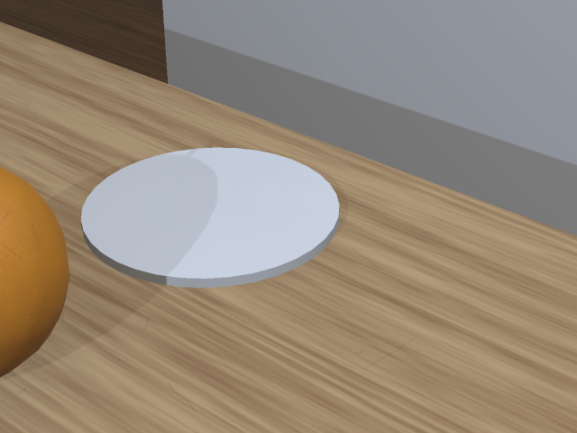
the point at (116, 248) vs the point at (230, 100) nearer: The point at (116, 248)
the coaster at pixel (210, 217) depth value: 43.2 cm
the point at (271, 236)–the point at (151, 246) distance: 4.6 cm
